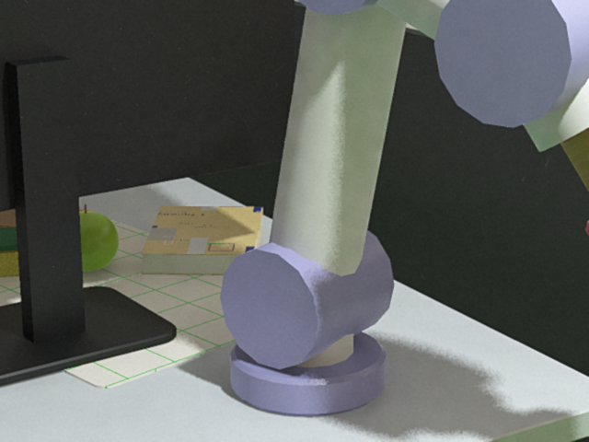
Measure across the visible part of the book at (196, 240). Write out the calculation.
Real span ≈ 13.0 cm
Opposite edges: (146, 240), (259, 240)
Span in the image = 259 - 146 = 113 px
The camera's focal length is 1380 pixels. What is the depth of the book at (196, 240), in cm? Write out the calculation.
Depth = focal length × real span / span in the image = 1380 × 13.0 / 113 = 158.8 cm
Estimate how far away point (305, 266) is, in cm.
117.2
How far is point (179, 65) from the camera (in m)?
1.380
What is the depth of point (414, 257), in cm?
178.4
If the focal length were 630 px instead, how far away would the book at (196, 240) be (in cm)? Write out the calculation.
Depth = focal length × real span / span in the image = 630 × 13.0 / 113 = 72.5 cm
